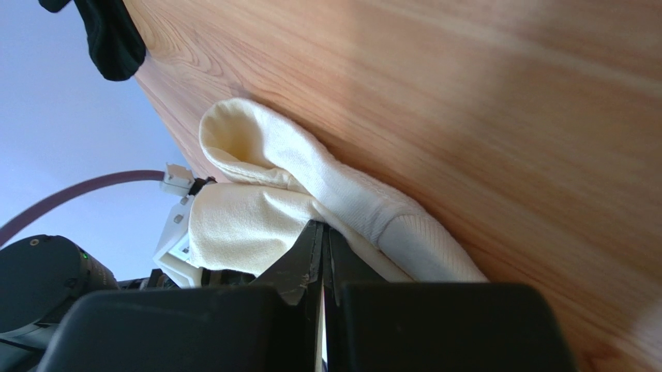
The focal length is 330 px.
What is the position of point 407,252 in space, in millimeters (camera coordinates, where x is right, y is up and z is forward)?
(24, -20, 98)

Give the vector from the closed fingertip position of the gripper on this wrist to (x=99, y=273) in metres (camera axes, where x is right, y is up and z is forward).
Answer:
(-0.142, -0.038, 0.057)

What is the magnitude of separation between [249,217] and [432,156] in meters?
0.094

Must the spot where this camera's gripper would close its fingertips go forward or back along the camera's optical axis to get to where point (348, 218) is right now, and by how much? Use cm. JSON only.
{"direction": "back", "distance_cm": 3.8}

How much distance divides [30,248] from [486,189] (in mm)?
244

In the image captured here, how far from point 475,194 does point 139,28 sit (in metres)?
0.271

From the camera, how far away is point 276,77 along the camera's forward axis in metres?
0.120

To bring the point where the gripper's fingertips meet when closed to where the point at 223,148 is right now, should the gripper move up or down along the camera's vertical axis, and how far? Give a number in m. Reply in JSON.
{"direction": "up", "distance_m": 0.034}

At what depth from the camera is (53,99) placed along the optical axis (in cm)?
45.4

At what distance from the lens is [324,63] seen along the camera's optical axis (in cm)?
9.2

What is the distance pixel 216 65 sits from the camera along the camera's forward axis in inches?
6.40

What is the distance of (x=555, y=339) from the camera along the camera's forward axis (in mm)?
31

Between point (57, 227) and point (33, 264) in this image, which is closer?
point (33, 264)

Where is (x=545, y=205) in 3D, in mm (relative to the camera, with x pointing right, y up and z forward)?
(42, -4, 63)

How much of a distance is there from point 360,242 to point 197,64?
0.143m

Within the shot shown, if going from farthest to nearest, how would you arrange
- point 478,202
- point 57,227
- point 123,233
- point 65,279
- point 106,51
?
point 123,233 → point 57,227 → point 106,51 → point 65,279 → point 478,202

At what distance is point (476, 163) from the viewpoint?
0.070 meters

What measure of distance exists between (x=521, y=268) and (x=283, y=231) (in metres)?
0.092

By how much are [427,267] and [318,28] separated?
0.071 meters

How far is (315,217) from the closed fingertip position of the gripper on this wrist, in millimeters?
23

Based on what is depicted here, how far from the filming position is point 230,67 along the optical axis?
150 millimetres

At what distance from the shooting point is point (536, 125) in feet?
0.182

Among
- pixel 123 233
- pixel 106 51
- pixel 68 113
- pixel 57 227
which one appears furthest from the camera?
pixel 123 233

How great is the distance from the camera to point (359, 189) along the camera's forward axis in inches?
4.19

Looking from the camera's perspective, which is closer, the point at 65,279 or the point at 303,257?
the point at 303,257

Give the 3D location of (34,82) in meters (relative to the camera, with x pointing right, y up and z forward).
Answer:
(-0.381, 0.134, 0.431)

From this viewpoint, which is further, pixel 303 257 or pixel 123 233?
pixel 123 233
